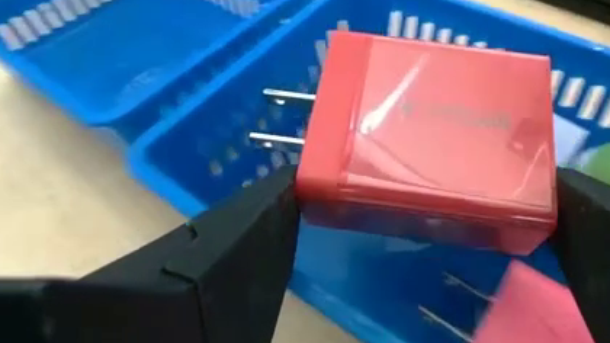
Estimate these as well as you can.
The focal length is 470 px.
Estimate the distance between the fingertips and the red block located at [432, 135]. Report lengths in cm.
1.6 cm in a straight line.

